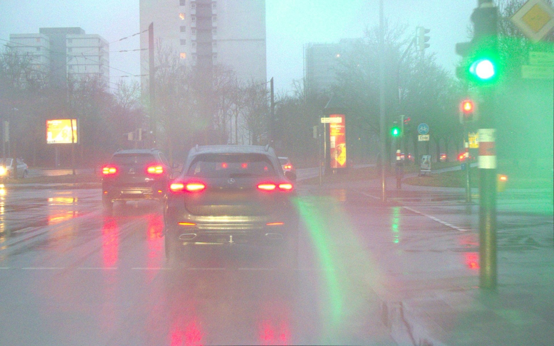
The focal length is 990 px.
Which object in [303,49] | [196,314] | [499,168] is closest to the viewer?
[499,168]

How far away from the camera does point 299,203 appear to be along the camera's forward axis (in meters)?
12.7

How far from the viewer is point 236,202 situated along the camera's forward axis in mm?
12704

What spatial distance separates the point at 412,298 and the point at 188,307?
3.18 meters

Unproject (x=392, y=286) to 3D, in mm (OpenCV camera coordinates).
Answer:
(1405, 1397, 11840)

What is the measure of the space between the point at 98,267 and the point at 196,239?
129cm

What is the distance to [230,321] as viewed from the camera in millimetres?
12633

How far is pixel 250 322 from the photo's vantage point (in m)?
12.6

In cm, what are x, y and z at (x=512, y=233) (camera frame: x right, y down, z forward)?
(259, 69, 1077)

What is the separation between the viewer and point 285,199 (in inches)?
501

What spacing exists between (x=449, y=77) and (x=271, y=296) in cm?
375

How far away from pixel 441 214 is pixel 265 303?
9.44 ft

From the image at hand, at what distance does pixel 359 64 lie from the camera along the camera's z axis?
1902 inches

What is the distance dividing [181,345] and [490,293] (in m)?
4.10

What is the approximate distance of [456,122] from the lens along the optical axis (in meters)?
10.8

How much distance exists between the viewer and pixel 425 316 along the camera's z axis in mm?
10904

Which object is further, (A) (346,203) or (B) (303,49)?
(B) (303,49)

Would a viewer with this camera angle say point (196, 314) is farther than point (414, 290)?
Yes

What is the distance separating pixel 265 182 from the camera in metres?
12.7

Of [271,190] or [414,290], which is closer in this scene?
[414,290]

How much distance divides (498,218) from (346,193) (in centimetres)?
247

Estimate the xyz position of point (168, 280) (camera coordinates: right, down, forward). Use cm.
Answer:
(-136, 141, 1262)

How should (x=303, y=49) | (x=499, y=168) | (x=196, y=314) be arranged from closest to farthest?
(x=499, y=168), (x=196, y=314), (x=303, y=49)
